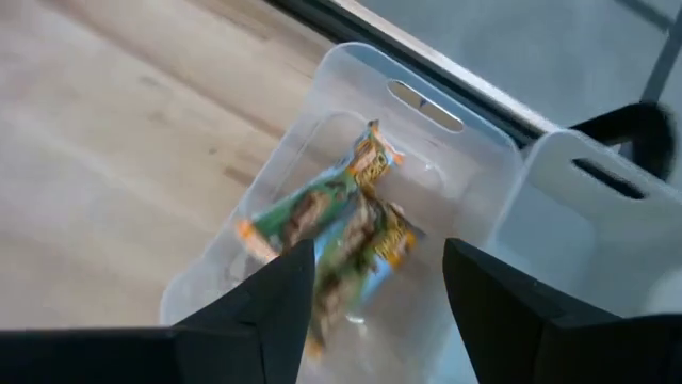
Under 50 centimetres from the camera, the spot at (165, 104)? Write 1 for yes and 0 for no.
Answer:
1
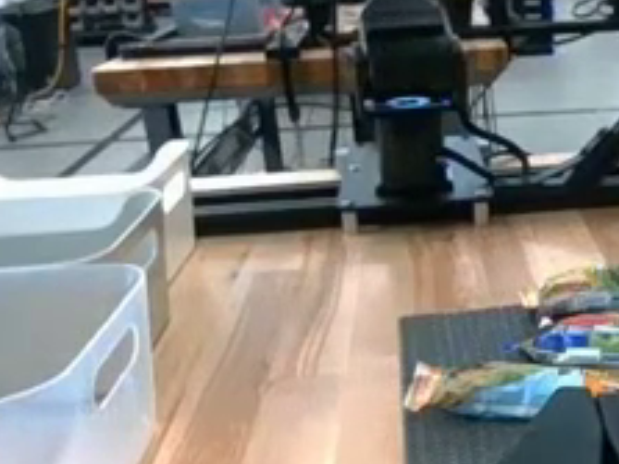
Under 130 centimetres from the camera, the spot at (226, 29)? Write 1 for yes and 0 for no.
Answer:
0
